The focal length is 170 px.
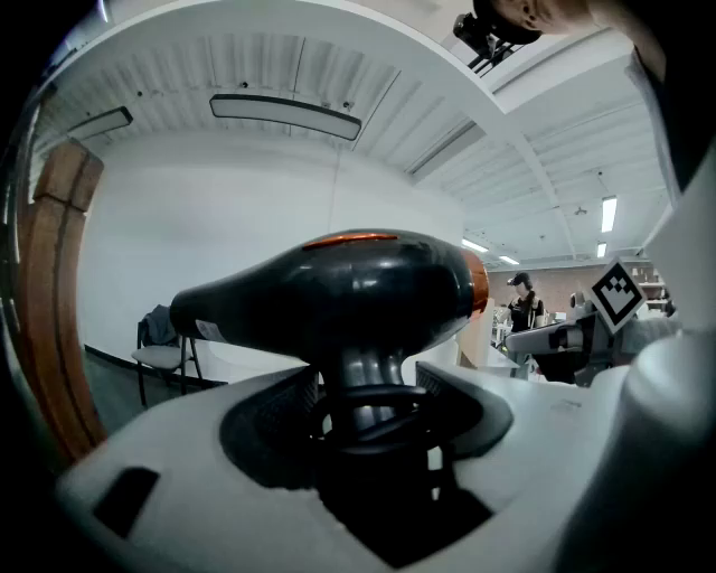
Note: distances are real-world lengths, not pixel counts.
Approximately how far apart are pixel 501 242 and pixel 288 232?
487.8cm

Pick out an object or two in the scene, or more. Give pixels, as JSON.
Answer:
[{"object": "glossy black hair dryer", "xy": [337, 297]}]

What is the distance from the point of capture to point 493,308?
1.290 metres

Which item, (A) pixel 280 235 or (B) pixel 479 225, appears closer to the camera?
(A) pixel 280 235

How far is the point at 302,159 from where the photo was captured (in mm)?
1429

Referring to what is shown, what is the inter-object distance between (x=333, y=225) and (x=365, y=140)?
103.7 centimetres

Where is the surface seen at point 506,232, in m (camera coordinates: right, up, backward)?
(3.238, 1.187, -2.987)

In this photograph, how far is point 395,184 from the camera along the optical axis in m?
1.841

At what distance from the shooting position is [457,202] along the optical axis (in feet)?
7.512

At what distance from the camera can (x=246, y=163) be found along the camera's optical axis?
4.003ft

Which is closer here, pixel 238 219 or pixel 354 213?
pixel 238 219

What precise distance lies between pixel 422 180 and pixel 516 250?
4.294m

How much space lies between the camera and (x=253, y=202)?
4.169ft

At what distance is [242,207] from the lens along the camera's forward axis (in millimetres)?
1234

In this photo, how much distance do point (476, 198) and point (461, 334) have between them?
208.0 centimetres

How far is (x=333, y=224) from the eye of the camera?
1.559m

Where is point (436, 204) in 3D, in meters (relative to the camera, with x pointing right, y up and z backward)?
(1.056, 1.130, -2.100)

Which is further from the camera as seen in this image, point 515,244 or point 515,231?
point 515,244
